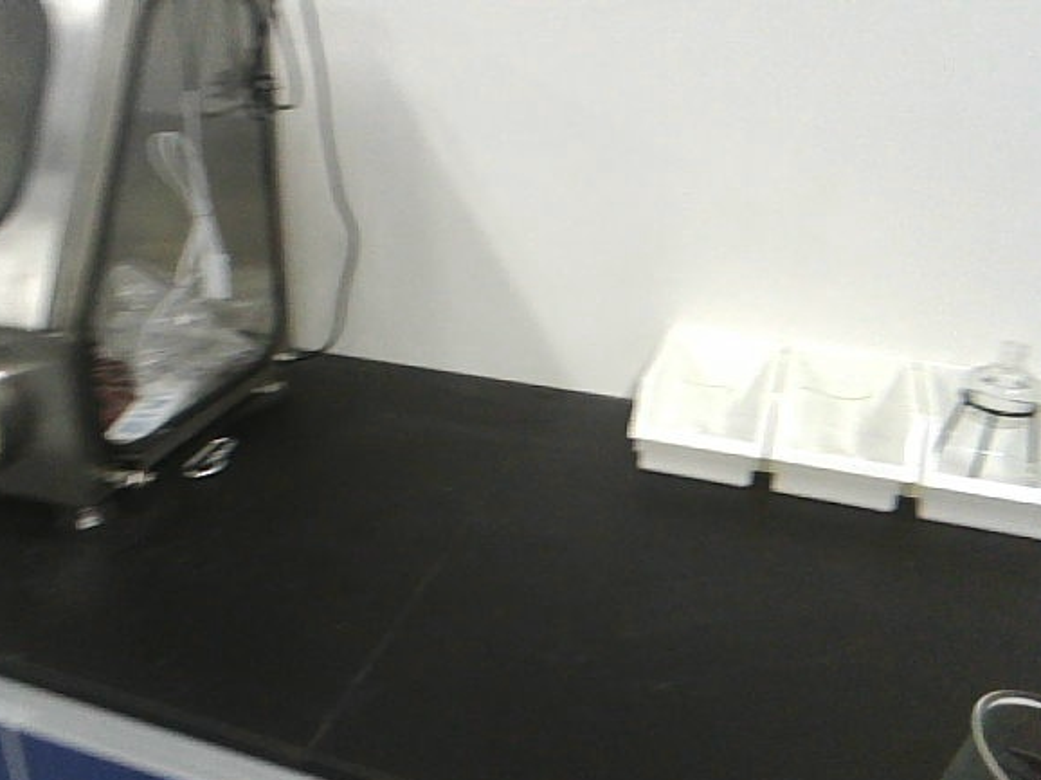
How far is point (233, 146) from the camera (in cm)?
134.4
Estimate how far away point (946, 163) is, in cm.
104.9
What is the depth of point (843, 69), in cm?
105.6
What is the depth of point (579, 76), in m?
1.159
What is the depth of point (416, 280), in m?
1.362
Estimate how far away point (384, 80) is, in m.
1.257
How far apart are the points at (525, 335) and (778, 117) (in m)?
0.454
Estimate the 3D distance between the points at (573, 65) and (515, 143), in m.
0.126
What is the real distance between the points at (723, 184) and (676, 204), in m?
0.064
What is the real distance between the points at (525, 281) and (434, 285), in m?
0.147
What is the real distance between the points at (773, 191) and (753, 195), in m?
0.025
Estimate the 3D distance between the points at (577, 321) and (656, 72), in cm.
34.8
